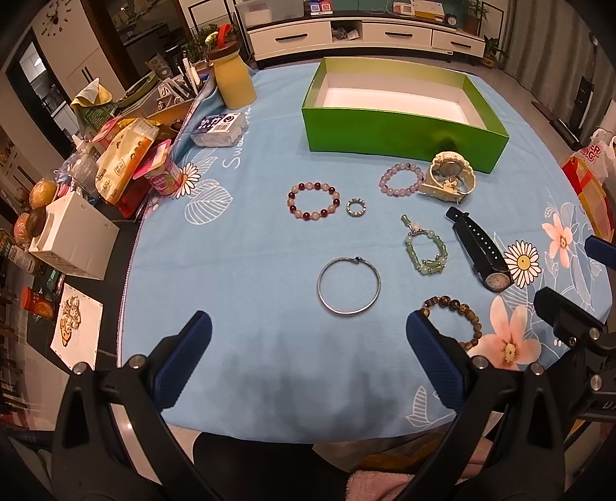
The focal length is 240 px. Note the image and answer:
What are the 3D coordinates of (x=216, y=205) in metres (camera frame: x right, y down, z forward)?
(-0.120, -0.050, 0.293)

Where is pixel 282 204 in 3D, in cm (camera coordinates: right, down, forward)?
(-3.1, -4.7, 27.8)

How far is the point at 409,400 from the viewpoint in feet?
0.539

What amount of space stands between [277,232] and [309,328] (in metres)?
0.111

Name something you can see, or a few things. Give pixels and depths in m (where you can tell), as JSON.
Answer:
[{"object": "white carton", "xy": [73, 239]}, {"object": "yellow bottle", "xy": [233, 79], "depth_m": 0.353}, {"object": "silver bangle", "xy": [349, 285]}, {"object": "cream watch", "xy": [449, 177], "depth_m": 0.253}, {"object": "green box", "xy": [400, 135], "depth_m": 0.255}, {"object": "dark watch", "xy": [481, 251], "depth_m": 0.192}]

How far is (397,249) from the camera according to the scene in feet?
0.763

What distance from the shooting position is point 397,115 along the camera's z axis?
228mm

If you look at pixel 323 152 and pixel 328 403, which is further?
pixel 323 152

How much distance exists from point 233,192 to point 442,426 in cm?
36.5

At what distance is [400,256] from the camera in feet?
0.749

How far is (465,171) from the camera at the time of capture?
240 mm

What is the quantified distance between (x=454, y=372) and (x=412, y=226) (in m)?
0.201

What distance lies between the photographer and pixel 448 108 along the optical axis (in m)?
0.333

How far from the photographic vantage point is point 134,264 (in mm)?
271

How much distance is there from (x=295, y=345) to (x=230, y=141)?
312 millimetres

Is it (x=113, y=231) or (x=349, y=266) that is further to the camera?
(x=113, y=231)

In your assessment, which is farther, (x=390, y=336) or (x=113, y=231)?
(x=113, y=231)

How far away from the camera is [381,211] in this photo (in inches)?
10.04
